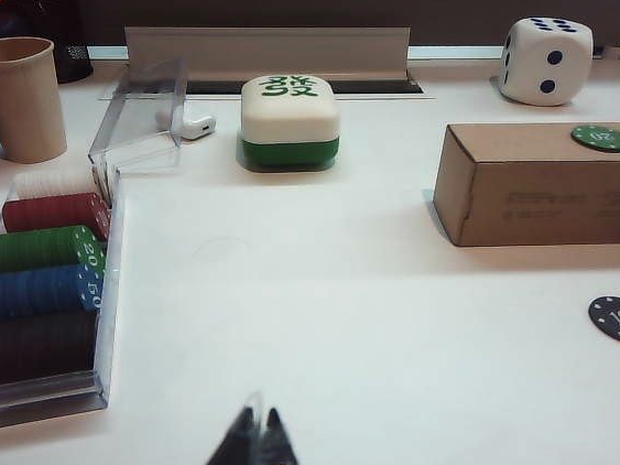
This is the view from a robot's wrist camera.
The difference in camera distance, point column 449, row 94 minus point column 260, row 131, is 8 inches.
Seen from the camera, point column 532, row 282 lies at a depth of 13 inches.
The Euclidean distance from point column 615, row 150 to point column 230, row 115 measures 15 inches.
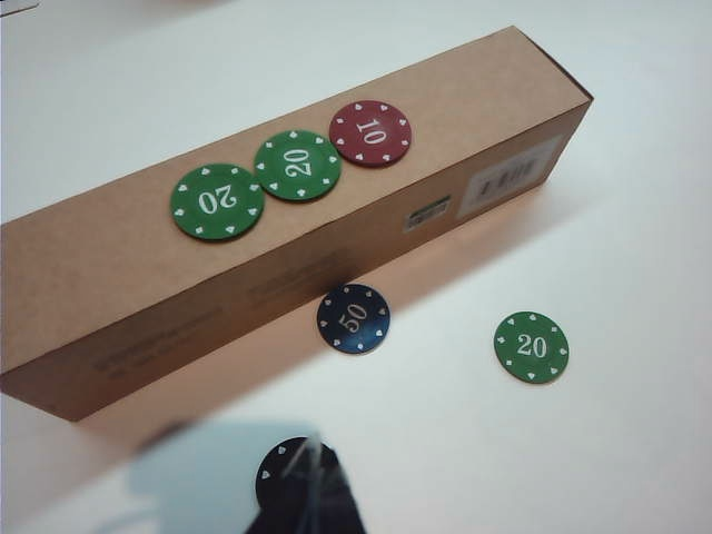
Seen from the camera, point column 498, row 461 lies at a depth of 10 inches.
The Euclidean distance from point column 545, row 491 to point column 507, row 200 measures 6 inches.
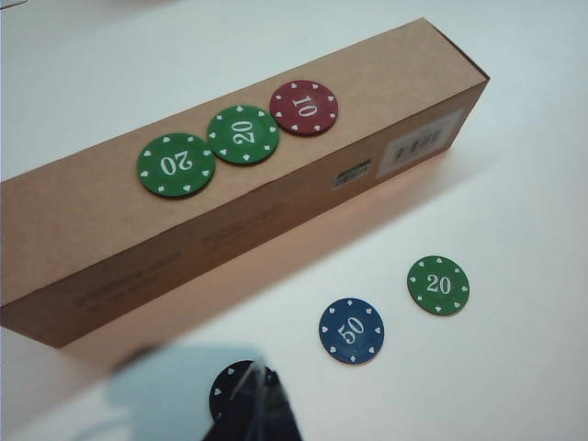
Seen from the camera, point column 397, row 47 lies at a depth of 10 inches.
The Euclidean distance from point column 310, row 271 to point column 263, row 17 measures 9 inches.
